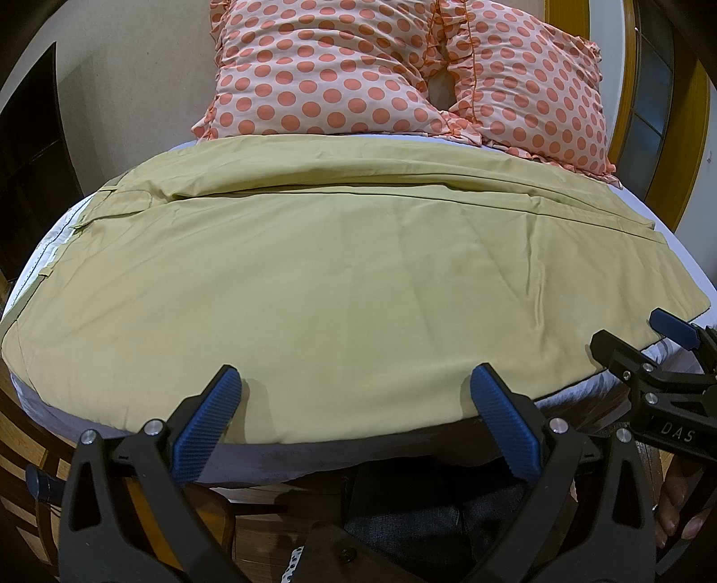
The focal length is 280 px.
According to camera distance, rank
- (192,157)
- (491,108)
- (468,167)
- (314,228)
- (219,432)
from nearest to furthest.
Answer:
(219,432) → (314,228) → (468,167) → (192,157) → (491,108)

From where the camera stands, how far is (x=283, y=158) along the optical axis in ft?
0.822

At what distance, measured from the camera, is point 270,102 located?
0.339 meters

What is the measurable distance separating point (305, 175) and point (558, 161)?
0.508 meters

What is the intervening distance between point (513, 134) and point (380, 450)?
0.516 metres

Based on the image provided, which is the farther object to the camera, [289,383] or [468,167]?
[468,167]

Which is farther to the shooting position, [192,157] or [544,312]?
[192,157]

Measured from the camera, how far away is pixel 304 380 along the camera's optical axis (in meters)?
0.110

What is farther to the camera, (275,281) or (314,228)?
(314,228)

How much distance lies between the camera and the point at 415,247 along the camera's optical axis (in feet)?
0.568

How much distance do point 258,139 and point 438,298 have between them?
364 millimetres

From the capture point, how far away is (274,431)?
0.309 ft

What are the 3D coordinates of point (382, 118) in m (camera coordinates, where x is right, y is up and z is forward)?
(0.041, 0.281, 0.375)

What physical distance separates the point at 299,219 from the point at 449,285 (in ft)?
0.388

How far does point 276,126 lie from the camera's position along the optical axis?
35.8 cm

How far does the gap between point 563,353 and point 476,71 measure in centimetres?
53.8

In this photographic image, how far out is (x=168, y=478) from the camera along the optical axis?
1.71 inches

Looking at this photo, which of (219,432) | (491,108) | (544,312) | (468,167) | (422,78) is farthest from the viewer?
(422,78)

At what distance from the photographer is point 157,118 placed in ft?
1.469

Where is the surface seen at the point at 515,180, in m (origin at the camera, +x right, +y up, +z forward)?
(0.177, 0.127, 0.253)

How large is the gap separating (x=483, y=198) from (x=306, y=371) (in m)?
0.220

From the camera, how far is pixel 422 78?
16.54 inches

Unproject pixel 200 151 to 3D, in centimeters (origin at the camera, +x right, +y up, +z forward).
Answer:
(-23.3, 21.1, 32.1)
